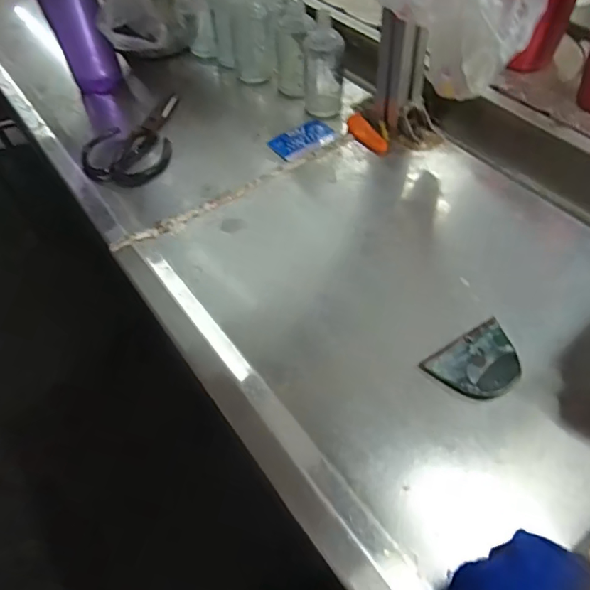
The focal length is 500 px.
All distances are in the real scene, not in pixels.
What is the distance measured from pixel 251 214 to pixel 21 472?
2.579 feet

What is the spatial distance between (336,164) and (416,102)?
12.9 cm

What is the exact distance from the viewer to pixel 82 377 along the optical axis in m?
1.090

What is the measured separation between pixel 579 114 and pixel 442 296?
0.328m

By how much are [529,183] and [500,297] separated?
227 mm

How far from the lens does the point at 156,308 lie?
47.8 centimetres

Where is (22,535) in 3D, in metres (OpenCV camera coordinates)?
(-0.512, 0.452, 0.942)

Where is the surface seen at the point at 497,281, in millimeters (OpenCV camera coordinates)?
(199, -14, 492)

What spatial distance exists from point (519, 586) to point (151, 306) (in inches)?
14.43

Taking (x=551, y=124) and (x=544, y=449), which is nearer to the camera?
(x=544, y=449)

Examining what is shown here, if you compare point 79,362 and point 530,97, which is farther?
point 79,362

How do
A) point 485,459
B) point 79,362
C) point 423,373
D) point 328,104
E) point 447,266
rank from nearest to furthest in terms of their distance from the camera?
1. point 485,459
2. point 423,373
3. point 447,266
4. point 328,104
5. point 79,362

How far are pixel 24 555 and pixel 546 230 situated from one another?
40.21 inches

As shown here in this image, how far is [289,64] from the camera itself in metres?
0.718

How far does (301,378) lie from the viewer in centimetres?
43.5

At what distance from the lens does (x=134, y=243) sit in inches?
21.00

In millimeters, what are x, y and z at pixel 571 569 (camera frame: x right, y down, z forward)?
(151, 149, 273)

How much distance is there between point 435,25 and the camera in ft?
1.594

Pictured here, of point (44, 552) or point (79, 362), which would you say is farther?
point (79, 362)

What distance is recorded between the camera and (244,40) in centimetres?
71.1

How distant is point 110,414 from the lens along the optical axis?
1.081 meters

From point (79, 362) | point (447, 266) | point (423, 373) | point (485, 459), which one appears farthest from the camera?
point (79, 362)

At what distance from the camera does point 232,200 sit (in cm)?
58.7
